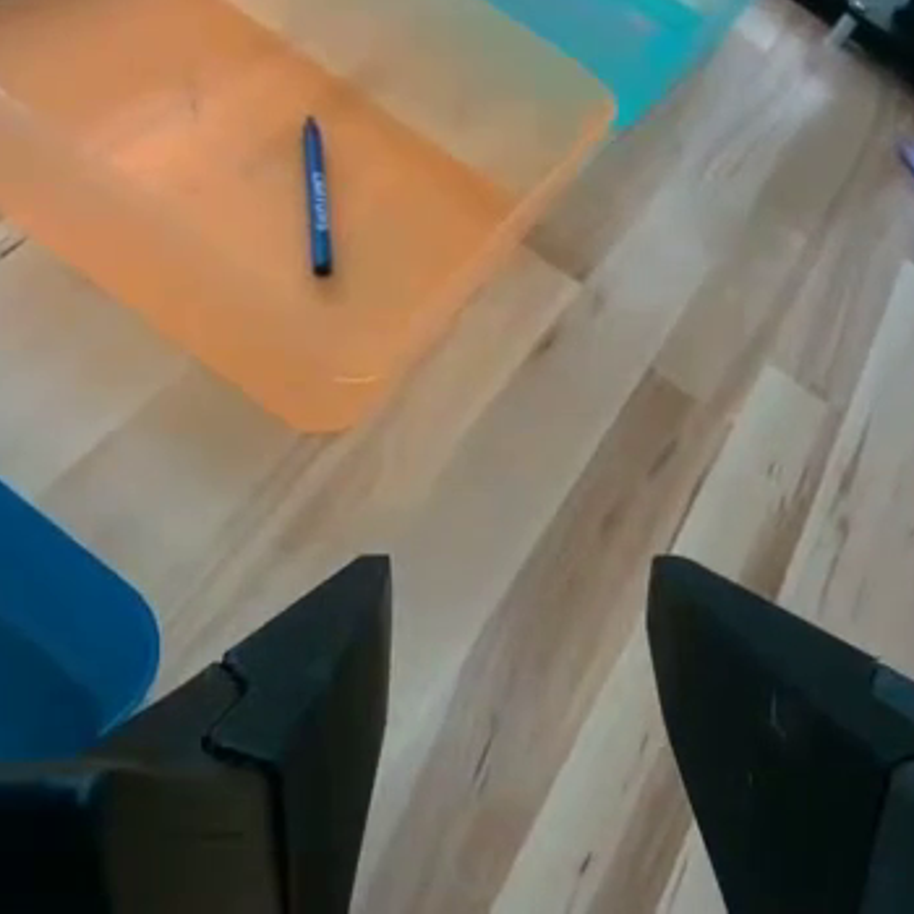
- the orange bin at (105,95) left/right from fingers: left by 0.158 m
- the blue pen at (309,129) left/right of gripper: left
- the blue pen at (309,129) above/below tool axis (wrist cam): up by 0.062 m
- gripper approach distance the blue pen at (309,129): 0.300 m
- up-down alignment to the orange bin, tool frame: up by 0.076 m
